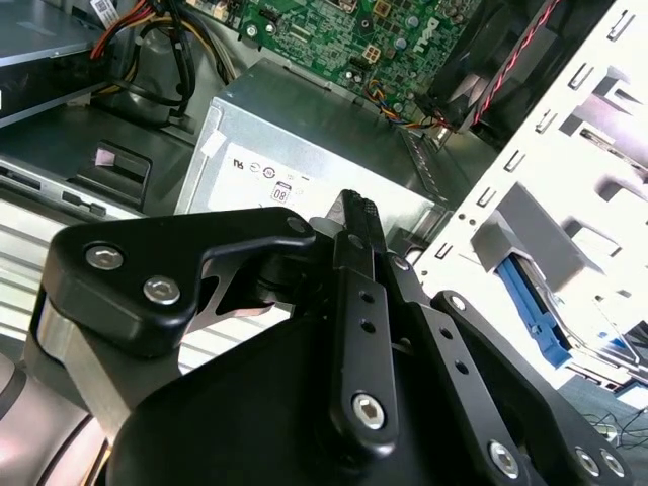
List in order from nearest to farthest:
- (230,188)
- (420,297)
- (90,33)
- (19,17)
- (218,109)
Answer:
(420,297)
(218,109)
(230,188)
(19,17)
(90,33)

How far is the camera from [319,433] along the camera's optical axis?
0.208 feet

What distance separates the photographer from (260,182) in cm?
22.2

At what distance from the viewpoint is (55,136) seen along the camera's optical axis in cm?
27.3

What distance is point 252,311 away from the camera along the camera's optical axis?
4.20 inches

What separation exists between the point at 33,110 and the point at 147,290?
0.25 metres

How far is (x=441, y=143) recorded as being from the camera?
12.05 inches

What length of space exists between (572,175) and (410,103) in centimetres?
17.3

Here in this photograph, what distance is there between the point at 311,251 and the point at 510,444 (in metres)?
0.07

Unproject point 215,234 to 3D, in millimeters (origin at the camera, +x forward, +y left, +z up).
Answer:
(95, 26, 2)

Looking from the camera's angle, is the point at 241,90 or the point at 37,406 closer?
the point at 241,90

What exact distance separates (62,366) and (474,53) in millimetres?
248

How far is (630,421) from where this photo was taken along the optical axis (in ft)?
6.03

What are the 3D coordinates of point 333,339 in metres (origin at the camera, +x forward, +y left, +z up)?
(0.077, -0.002, -0.019)

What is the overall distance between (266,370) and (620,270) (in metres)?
0.49

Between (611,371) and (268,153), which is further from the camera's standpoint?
(611,371)

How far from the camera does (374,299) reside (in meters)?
0.09

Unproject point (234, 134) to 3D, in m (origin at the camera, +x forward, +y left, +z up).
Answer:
(0.208, 0.046, 0.055)

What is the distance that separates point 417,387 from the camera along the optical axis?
0.08 m

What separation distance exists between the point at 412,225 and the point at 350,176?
0.153 ft

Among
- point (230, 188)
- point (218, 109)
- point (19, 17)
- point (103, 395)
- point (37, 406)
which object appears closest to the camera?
point (103, 395)

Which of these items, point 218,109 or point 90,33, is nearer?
point 218,109

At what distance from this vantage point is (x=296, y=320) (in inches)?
3.51
